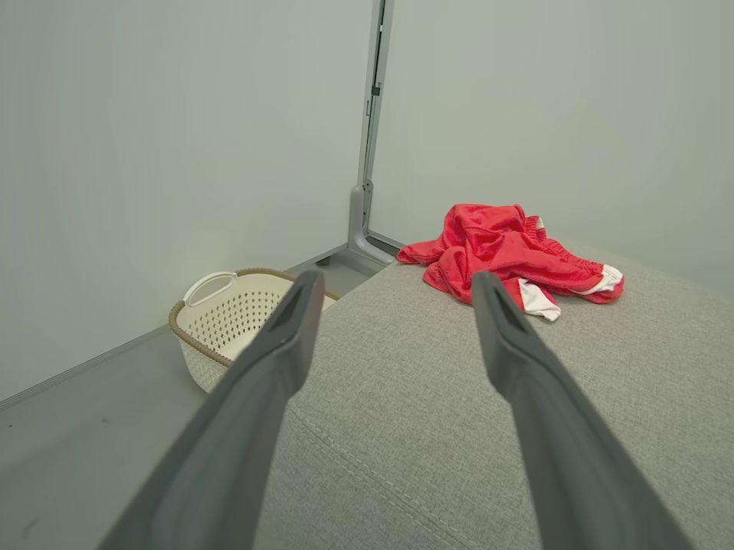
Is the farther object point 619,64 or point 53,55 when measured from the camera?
point 619,64

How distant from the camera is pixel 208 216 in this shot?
682 mm

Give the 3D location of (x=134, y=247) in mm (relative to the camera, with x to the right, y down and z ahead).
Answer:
(-364, -44, 596)

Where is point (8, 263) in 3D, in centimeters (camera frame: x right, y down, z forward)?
(-45.7, -1.4, 47.8)

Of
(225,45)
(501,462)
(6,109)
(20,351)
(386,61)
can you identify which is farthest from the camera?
(386,61)

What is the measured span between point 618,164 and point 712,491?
2.254 feet

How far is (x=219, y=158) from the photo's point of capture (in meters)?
0.654

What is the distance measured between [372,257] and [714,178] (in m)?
0.753

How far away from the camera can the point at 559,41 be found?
27.89 inches

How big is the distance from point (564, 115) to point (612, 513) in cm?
88.1

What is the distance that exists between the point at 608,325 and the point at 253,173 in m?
0.636

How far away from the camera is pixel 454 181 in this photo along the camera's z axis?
95.1 cm

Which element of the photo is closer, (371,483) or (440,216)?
(371,483)

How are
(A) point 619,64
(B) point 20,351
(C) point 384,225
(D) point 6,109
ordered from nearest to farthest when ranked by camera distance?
1. (D) point 6,109
2. (B) point 20,351
3. (A) point 619,64
4. (C) point 384,225

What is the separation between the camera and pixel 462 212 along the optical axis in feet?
1.461

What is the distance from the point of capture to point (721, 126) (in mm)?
606

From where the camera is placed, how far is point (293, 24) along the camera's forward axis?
67.1 centimetres

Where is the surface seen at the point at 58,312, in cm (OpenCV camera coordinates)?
(-44.1, 5.3, 54.4)

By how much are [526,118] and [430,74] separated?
26.3 centimetres

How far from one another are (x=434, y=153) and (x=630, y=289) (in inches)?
25.41

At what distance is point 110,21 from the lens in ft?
1.509

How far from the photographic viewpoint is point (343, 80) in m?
0.823

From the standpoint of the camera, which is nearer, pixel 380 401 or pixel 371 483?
pixel 371 483
